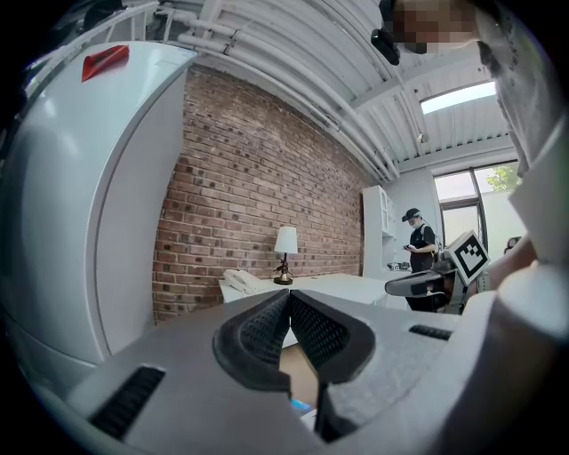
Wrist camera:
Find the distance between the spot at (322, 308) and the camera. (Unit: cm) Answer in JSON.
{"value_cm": 7.5}
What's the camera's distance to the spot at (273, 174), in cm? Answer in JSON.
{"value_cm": 100.3}
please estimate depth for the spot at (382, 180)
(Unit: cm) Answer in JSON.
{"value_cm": 250.3}
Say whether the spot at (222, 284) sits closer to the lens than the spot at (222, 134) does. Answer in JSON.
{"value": true}
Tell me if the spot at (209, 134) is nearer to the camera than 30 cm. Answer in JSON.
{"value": false}
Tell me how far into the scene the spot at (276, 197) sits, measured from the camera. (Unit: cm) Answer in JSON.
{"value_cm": 100.1}
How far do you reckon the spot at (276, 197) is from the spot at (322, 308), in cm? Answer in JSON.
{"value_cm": 96.8}
